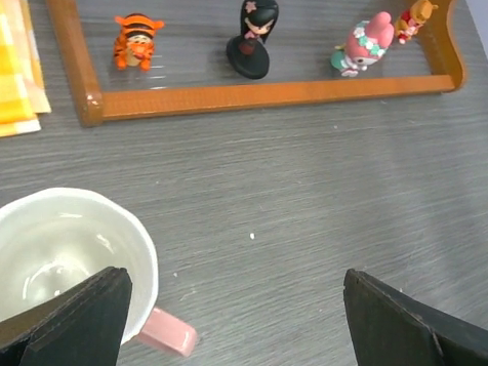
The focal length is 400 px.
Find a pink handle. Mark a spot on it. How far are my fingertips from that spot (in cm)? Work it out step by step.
Where the fingertips would meet: pixel (235, 278), depth: about 14.9 cm
Pink handle: pixel (165, 333), depth: about 21.0 cm
Ahead = object depth - fingertip depth = 21.0 - 14.9 = 6.1 cm
Right of the fingertips: about -3.8 cm
Down from the fingertips: about 3.7 cm
Distance = sqrt(ahead^2 + right^2 + down^2) = sqrt(6.1^2 + (-3.8)^2 + 3.7^2) = 8.1 cm
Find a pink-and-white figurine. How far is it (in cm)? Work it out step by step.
Location: (370, 37)
Opposite edges: (336, 68), (391, 23)
Size in pixels = sqrt((391 - 336)^2 + (68 - 23)^2) = 71 px
True size: about 6.9 cm
Distance from the camera = focal length * true size / size in pixels = 400 * 6.9 / 71 = 38.9 cm
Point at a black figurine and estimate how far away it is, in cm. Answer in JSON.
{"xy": [247, 54], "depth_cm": 37.9}
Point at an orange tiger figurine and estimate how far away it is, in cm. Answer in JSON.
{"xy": [133, 44], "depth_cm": 29.0}
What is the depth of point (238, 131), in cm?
38.3
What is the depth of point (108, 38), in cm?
33.5
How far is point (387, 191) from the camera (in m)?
0.458
